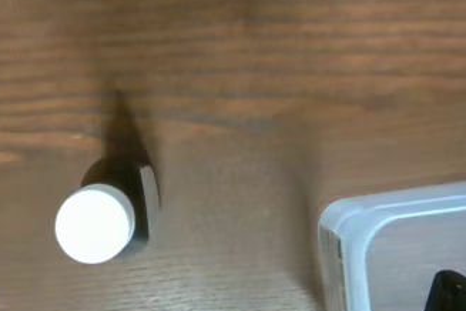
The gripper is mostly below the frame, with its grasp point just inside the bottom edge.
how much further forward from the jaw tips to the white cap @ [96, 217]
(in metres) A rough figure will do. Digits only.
0.08
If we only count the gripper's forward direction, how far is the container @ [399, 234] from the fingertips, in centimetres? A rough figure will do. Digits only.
17
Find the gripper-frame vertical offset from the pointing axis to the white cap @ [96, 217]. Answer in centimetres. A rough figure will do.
4 down
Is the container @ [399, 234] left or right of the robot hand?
right
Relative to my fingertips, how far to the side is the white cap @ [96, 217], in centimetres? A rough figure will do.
4 left
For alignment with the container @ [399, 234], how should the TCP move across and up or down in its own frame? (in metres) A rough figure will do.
0.13 right, 0.12 down
